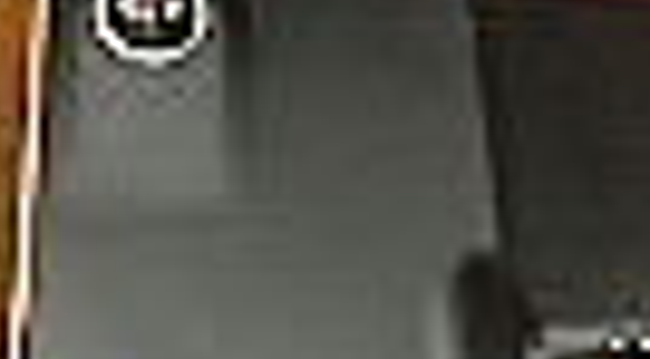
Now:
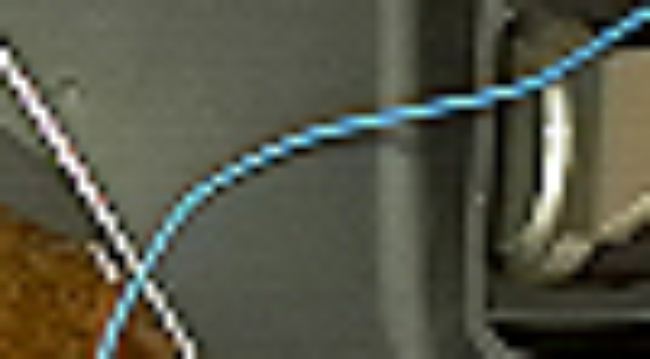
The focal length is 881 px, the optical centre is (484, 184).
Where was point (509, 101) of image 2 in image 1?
out of view
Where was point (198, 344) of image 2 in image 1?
out of view
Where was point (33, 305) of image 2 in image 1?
out of view
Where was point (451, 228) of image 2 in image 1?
out of view
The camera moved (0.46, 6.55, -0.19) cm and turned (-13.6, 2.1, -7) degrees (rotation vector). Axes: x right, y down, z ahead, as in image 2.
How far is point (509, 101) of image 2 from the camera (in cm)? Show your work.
Match in image 1: out of view, so can't triangulate
Estimated depth ≈ 37.1 cm
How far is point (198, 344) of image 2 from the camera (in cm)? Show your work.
Match in image 1: out of view, so can't triangulate
Estimated depth ≈ 39.5 cm
